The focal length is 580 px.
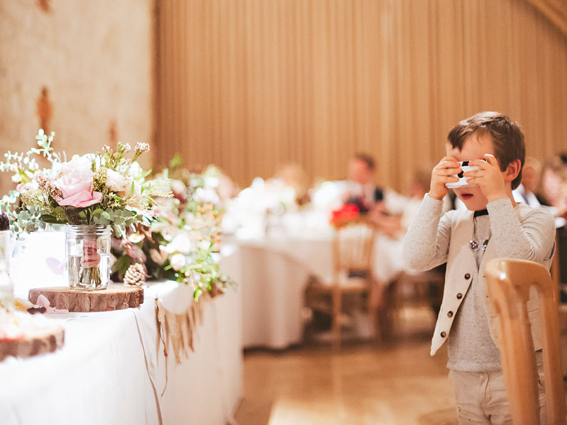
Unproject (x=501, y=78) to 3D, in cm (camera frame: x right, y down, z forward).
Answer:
(323, -199, 858)

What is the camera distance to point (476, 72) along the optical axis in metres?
8.59

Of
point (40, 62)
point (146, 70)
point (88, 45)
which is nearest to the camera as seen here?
point (40, 62)

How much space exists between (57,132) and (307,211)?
2494mm

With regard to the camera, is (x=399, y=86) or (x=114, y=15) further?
(x=399, y=86)

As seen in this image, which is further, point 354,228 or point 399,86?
point 399,86

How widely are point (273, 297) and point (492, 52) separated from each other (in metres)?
5.83

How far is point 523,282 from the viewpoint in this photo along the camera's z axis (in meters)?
1.15

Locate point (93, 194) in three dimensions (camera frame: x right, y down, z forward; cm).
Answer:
(-49, -5, 152)

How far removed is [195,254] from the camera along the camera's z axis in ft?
7.11

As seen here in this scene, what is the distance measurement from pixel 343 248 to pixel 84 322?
3604mm

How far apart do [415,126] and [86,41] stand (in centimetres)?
482

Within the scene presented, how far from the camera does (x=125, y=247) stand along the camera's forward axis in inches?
73.3

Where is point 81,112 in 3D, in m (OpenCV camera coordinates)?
(-1.96, -0.97, 5.71)

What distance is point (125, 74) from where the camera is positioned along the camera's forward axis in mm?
7196

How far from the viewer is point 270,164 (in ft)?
28.3

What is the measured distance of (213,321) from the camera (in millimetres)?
2518

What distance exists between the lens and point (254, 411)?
3.16 metres

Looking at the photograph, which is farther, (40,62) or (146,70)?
(146,70)

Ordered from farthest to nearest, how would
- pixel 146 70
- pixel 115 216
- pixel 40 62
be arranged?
pixel 146 70 → pixel 40 62 → pixel 115 216

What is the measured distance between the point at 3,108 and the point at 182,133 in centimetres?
453

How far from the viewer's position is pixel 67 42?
210 inches

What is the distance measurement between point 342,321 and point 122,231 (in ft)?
14.3
